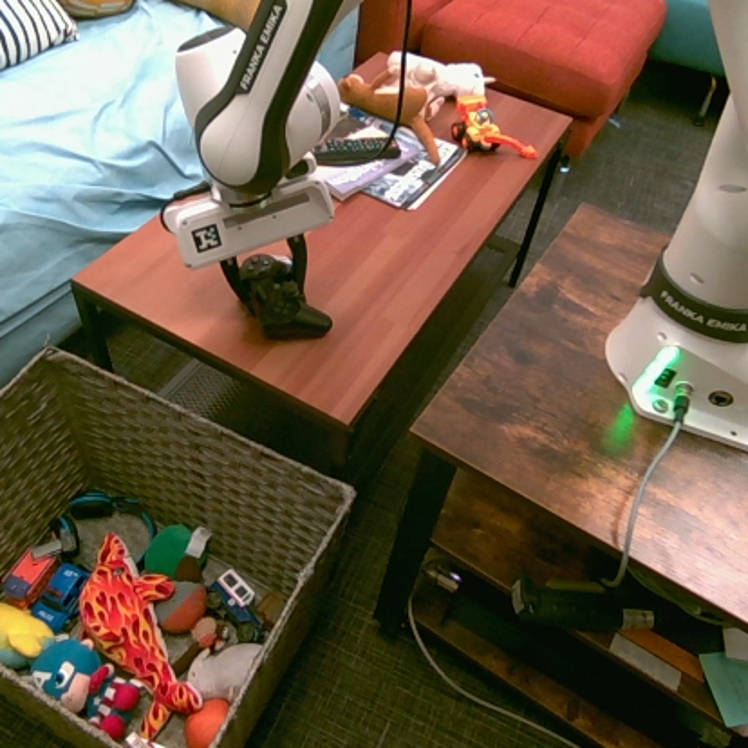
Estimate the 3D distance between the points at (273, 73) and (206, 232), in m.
0.28
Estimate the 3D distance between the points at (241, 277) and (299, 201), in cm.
12.3
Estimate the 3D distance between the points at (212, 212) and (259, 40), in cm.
26.6
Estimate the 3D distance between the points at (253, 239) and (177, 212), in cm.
9.7
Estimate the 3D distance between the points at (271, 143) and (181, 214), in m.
0.22
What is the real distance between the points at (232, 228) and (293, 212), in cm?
7.9
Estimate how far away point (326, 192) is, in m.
0.87
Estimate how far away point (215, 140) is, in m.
0.67
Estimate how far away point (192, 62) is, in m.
0.74
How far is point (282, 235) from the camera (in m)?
0.89
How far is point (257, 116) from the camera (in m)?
0.65
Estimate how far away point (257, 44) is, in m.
0.61
